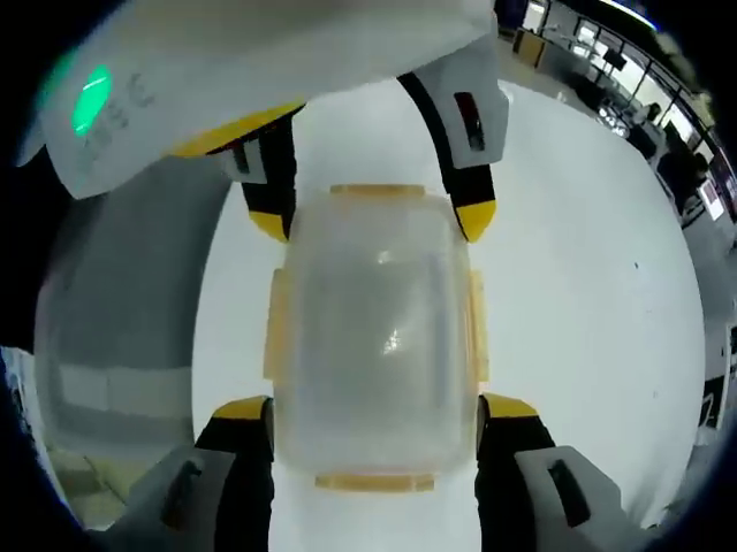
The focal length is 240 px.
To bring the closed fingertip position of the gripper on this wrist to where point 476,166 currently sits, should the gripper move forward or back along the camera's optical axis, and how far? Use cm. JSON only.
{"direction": "back", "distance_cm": 4.7}

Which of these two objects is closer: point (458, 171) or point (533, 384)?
point (458, 171)

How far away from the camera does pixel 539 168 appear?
260mm

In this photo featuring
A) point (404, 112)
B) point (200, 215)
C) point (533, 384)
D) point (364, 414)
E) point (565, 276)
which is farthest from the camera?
point (404, 112)

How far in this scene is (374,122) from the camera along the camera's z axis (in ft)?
0.935

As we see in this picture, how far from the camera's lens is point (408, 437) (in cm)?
12.5

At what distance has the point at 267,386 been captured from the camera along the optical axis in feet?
0.592

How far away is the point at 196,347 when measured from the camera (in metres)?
0.190

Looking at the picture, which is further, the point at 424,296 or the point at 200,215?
the point at 200,215

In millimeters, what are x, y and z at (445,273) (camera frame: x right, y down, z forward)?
(47, -7, 153)

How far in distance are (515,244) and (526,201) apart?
7.1cm

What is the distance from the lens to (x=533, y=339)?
18.7cm

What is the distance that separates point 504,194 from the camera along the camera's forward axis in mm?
240

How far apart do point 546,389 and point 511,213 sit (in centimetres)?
18.7

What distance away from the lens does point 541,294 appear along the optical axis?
200mm

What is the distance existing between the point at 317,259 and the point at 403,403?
0.335 ft

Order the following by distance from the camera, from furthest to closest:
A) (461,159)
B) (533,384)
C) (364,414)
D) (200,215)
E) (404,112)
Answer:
(404,112), (200,215), (533,384), (364,414), (461,159)

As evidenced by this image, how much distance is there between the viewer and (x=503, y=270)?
20.9 centimetres

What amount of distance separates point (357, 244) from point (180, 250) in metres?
0.226

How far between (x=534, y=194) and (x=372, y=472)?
328 mm

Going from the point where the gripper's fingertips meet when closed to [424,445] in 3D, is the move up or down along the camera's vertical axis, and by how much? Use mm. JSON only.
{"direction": "down", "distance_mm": 41}

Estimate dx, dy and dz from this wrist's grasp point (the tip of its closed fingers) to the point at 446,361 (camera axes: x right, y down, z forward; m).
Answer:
(0.034, -0.008, 0.011)

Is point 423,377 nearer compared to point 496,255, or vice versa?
point 423,377

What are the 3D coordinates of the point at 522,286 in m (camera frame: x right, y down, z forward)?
(0.144, 0.002, 0.204)

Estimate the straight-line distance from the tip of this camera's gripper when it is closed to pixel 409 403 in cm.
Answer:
2.0

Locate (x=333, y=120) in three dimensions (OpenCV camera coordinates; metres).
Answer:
(-0.056, -0.236, 0.290)

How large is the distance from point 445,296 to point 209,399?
22.6 centimetres
